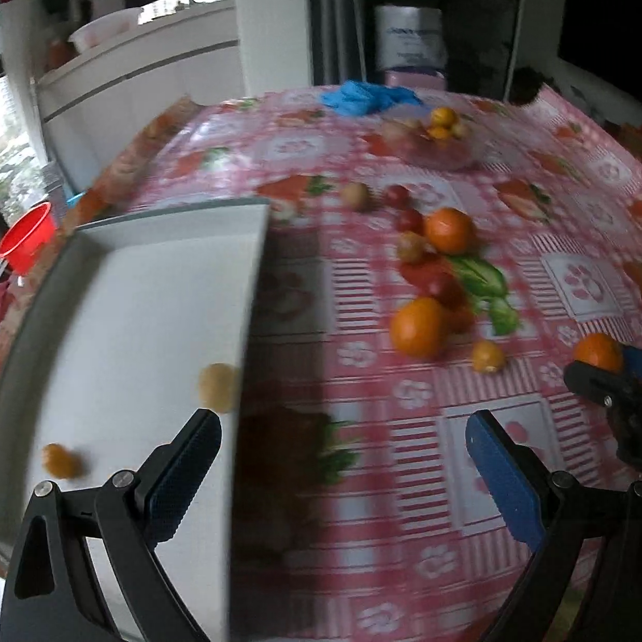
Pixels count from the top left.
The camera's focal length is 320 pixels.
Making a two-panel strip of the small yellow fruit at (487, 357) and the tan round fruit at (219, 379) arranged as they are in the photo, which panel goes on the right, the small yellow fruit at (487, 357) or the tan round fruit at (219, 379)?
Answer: the small yellow fruit
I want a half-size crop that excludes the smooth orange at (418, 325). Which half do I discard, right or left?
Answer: right
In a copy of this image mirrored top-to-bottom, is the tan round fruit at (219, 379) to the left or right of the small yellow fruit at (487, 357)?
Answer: left
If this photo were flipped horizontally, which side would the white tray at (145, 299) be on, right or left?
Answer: right
